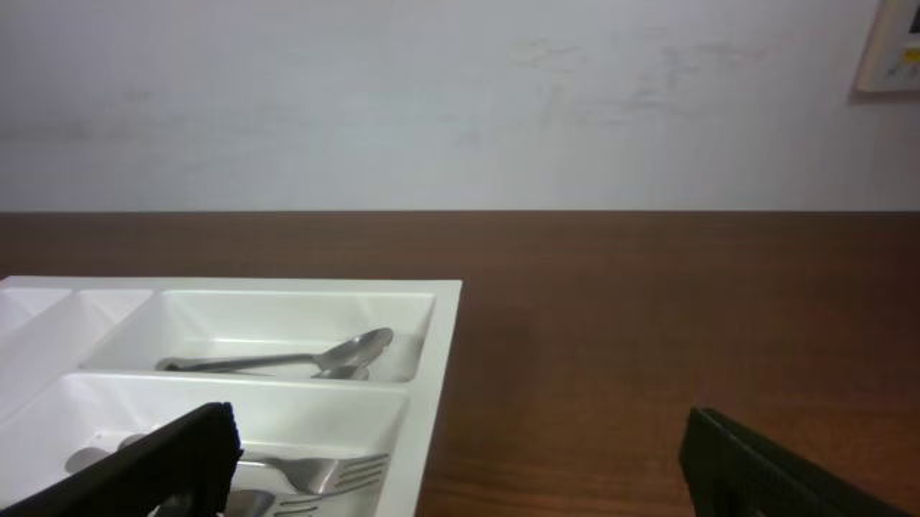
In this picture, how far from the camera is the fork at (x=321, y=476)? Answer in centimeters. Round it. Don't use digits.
twenty-eight centimetres
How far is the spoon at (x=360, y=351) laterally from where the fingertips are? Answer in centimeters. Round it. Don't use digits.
seven centimetres left
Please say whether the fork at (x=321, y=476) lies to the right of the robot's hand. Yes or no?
no
